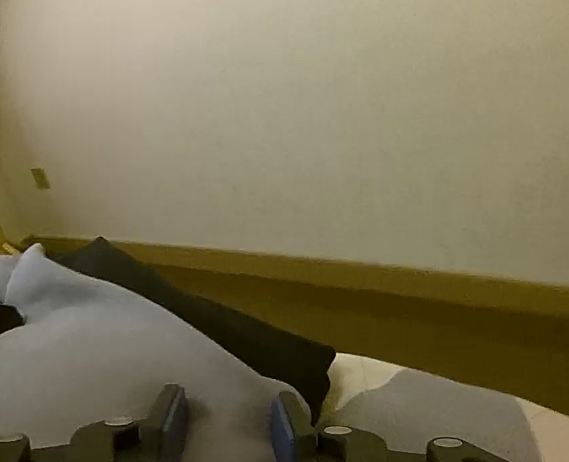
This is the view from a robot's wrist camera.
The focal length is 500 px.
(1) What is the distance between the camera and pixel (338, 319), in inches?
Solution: It's 47.1 in away.
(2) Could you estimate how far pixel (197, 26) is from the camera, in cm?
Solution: 108.1 cm.
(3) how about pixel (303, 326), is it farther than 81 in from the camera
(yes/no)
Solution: no
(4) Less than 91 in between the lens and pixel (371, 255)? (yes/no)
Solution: yes
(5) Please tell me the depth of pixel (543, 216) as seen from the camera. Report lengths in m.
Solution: I'd say 0.936 m.
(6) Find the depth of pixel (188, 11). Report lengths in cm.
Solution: Around 106.9 cm.
